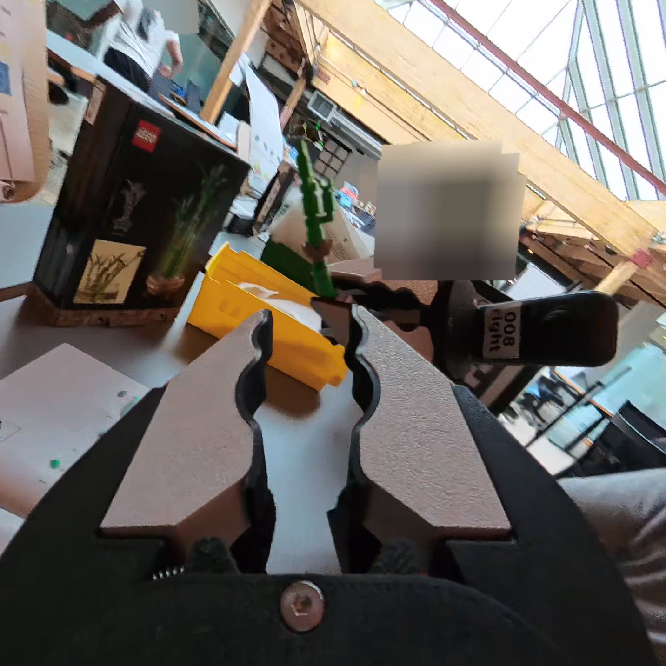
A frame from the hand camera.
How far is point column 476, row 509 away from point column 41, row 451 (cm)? 35.3 cm
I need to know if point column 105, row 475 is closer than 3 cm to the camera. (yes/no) no
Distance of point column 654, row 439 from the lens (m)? 1.558 m
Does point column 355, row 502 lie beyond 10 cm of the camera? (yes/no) no
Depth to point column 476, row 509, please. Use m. 0.066 m
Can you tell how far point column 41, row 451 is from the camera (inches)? 11.4 in
